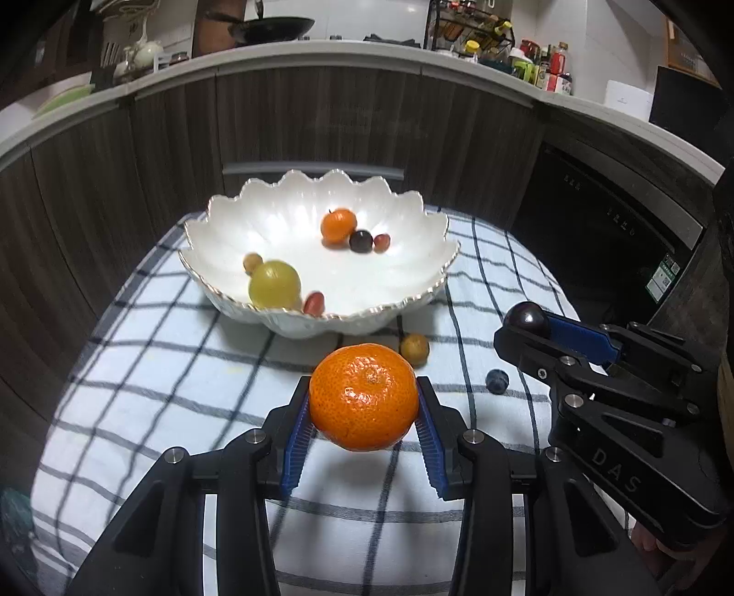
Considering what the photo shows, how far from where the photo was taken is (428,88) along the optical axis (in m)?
0.578

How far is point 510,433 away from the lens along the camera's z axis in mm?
194

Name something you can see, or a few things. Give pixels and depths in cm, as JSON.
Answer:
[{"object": "checked cloth", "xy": [161, 367], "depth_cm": 20.2}, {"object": "small brown fruit", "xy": [415, 350], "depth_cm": 22.6}, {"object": "blueberry", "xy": [497, 381], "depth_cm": 21.7}, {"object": "yellow-green fruit", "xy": [274, 284], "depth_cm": 22.8}, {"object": "small mandarin", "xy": [338, 225], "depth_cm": 31.7}, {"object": "large orange mandarin", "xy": [363, 397], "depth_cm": 9.5}]

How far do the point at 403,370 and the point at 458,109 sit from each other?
0.824 m

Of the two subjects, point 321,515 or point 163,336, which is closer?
point 321,515

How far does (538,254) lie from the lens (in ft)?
2.329

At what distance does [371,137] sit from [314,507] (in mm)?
837

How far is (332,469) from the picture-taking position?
0.169 metres

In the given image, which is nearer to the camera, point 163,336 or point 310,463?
point 310,463

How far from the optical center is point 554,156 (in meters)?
0.567

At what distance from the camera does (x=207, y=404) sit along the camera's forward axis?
7.46 inches

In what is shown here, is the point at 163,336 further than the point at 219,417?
Yes

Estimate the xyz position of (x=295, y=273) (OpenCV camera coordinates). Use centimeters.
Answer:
(-6.0, -3.4, 24.1)

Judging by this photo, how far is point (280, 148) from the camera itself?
71.7 cm

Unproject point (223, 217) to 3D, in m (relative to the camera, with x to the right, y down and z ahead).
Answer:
(-0.170, -0.115, 0.296)

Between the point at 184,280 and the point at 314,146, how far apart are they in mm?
633

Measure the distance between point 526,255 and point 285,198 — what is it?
37.4 centimetres

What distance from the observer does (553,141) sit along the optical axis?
1.835 feet
